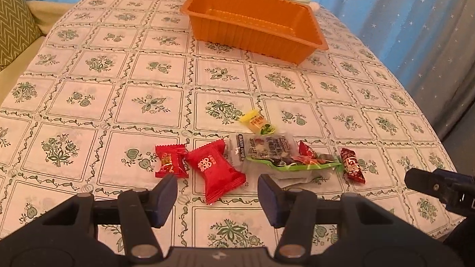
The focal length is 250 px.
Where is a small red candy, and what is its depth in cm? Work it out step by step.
Location: (207, 159)
Opposite edges: (204, 145), (227, 192)
Size in pixels = sqrt((227 - 204)^2 + (192 - 145)^2) = 52 px
True size: about 5.7 cm
Depth = focal length * true size / size in pixels = 250 * 5.7 / 52 = 27.4 cm
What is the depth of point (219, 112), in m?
0.343
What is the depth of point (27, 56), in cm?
87.8
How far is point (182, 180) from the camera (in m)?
0.262
